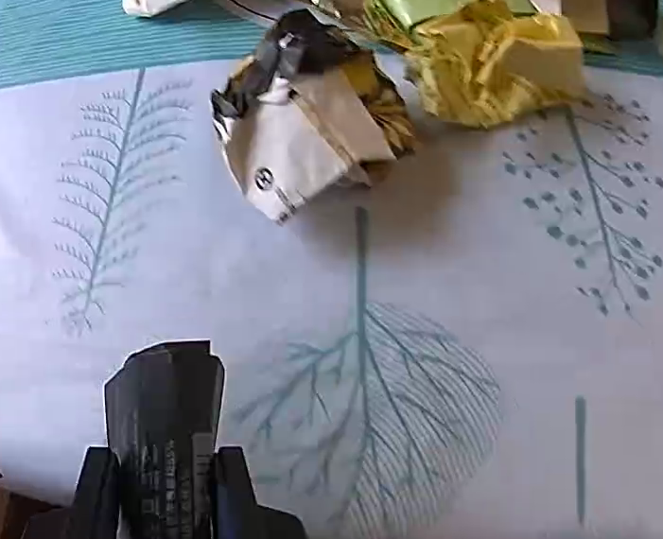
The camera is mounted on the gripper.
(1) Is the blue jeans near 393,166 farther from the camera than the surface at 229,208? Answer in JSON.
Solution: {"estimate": null}
